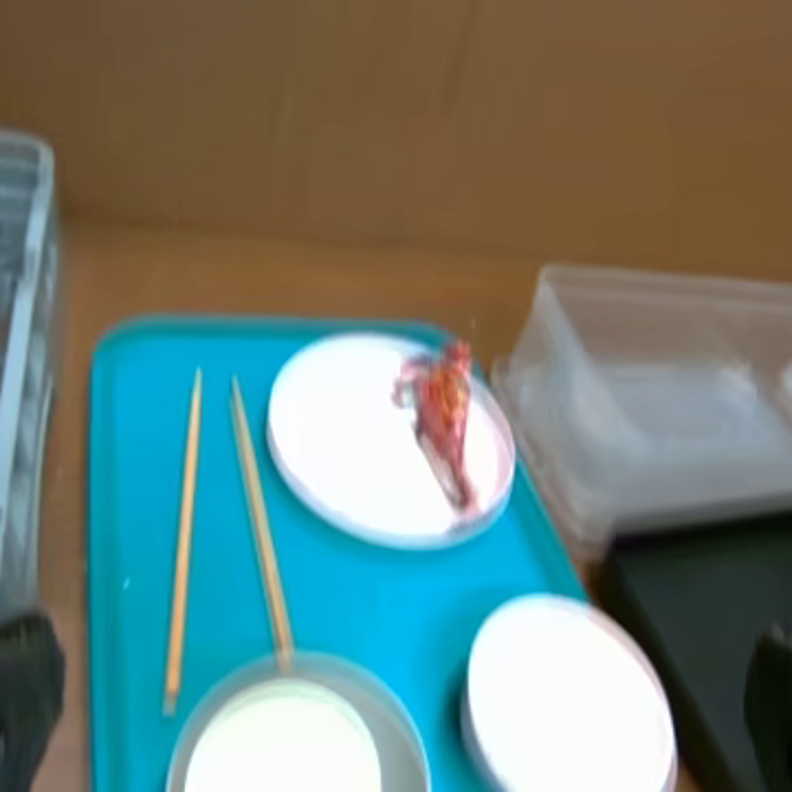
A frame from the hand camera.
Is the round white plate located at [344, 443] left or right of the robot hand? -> Left.
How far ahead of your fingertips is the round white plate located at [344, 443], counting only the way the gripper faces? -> Roughly 38.6 centimetres.
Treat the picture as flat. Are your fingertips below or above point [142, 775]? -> Above.
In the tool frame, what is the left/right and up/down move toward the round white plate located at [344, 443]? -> Left: 4.7 centimetres and down: 18.9 centimetres.
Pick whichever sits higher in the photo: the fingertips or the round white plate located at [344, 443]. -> The round white plate located at [344, 443].
